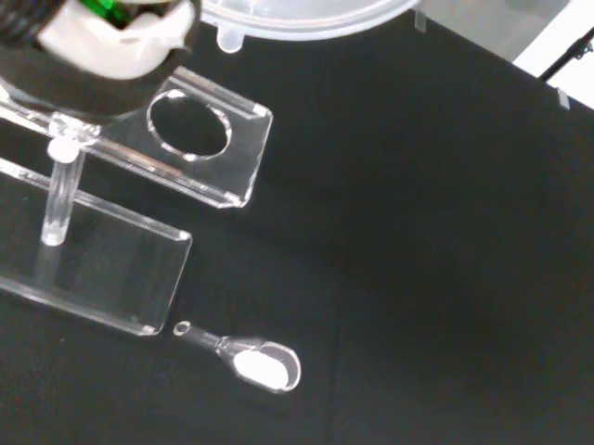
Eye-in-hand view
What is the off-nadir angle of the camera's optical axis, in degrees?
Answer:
41 deg
